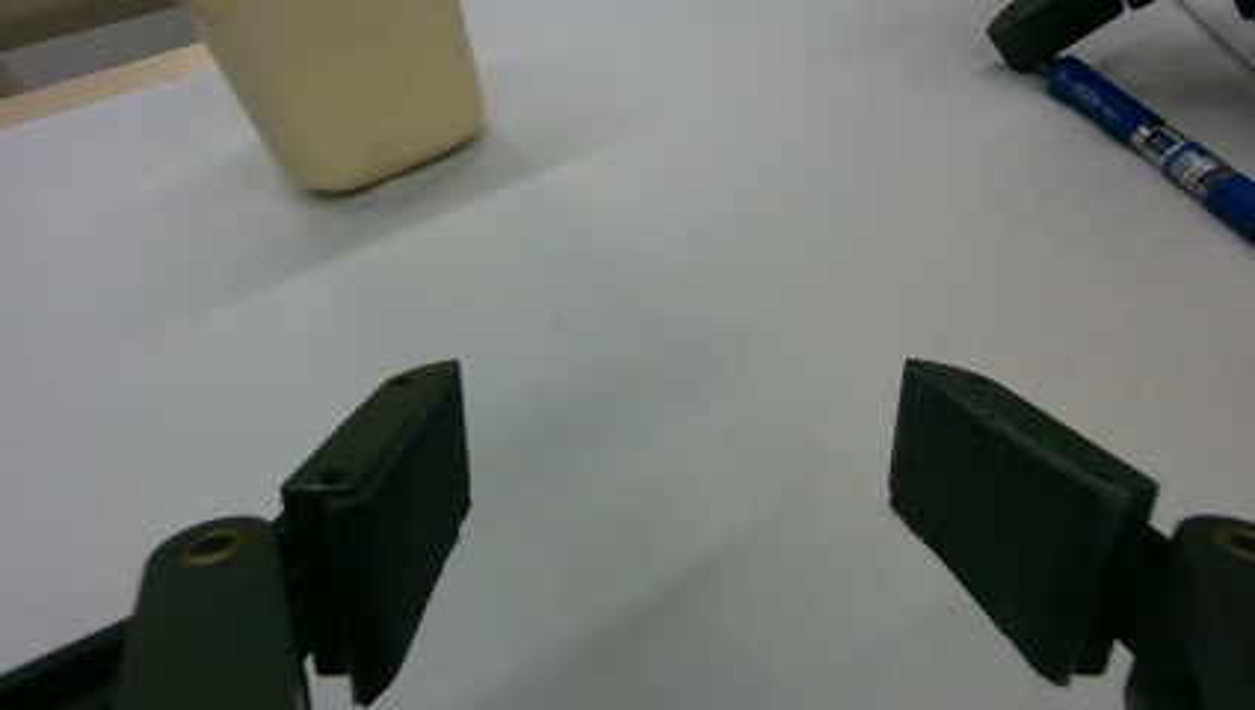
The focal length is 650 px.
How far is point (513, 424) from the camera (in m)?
0.18
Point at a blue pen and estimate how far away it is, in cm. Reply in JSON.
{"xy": [1206, 176], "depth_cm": 20.8}
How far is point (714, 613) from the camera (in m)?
0.14
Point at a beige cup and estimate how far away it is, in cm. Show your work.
Position in the image: (350, 75)
Edge pixels: (238, 96), (480, 96)
Size in pixels = 480 - 238 = 242 px
Actual size: about 8.2 cm
Distance = focal length * actual size / size in pixels = 650 * 8.2 / 242 = 22.0 cm
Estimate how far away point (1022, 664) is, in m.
0.13
